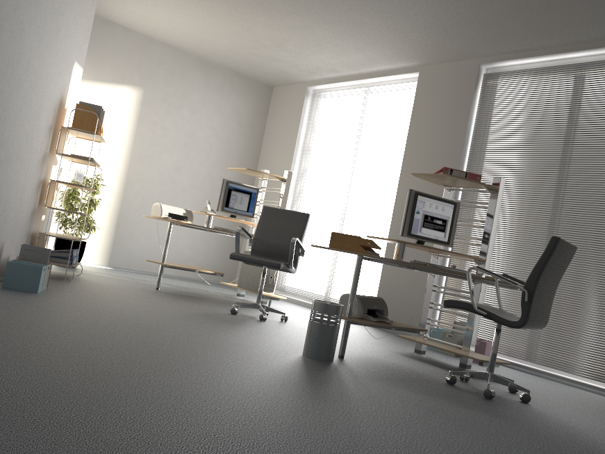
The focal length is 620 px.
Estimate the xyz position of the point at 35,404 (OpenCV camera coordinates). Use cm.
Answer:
(-88, 58, 203)

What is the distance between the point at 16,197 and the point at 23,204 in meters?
0.33

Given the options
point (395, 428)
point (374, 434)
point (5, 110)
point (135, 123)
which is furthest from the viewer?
point (135, 123)

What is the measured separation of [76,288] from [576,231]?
14.2ft

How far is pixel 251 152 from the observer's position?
9030mm

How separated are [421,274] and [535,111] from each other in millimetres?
1959

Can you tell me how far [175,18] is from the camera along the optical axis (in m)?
7.01

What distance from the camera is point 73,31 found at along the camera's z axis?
569 centimetres

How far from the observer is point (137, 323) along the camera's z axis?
158 inches

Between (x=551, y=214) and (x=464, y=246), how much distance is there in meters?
0.94

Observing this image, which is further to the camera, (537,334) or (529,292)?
(537,334)

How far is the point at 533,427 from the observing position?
3.17m

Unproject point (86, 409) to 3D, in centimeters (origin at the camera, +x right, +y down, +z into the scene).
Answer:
(-73, 61, 208)

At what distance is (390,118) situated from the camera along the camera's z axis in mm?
7316

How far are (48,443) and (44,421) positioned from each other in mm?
182

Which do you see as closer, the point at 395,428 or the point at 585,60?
the point at 395,428

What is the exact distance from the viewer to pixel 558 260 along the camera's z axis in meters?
3.84

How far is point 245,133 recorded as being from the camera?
29.3 feet

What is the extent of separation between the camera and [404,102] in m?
7.18

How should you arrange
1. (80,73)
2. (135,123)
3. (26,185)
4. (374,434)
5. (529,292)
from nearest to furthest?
1. (374,434)
2. (529,292)
3. (26,185)
4. (80,73)
5. (135,123)

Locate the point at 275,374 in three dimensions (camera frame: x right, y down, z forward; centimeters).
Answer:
(-14, 78, 325)

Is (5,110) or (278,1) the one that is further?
(278,1)

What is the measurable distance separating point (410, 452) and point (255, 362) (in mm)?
1348
